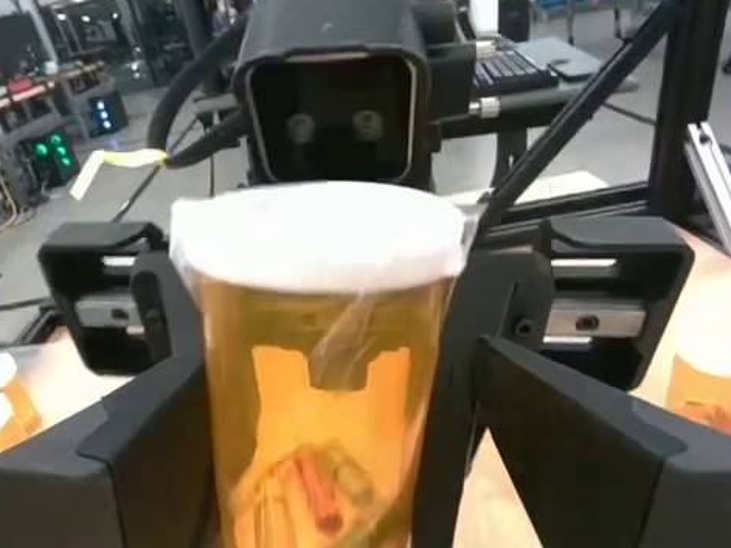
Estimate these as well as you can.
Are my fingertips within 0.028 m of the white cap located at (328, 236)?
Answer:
No
